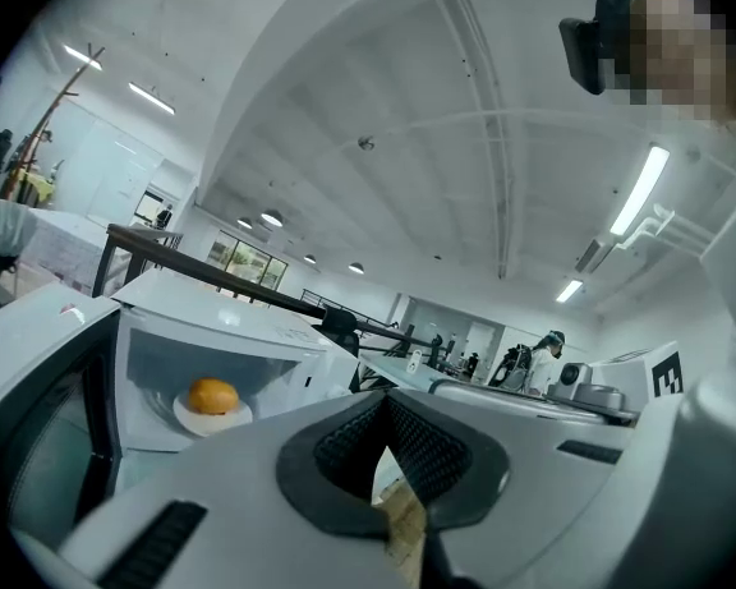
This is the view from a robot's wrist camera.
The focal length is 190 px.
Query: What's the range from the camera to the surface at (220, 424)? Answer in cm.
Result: 26.6 cm
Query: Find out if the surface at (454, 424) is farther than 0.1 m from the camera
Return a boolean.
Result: false
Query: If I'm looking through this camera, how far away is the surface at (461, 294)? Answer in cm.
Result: 485.0 cm
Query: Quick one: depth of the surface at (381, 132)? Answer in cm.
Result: 226.1 cm
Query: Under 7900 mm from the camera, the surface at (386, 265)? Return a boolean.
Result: true
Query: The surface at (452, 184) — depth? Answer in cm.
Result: 270.9 cm
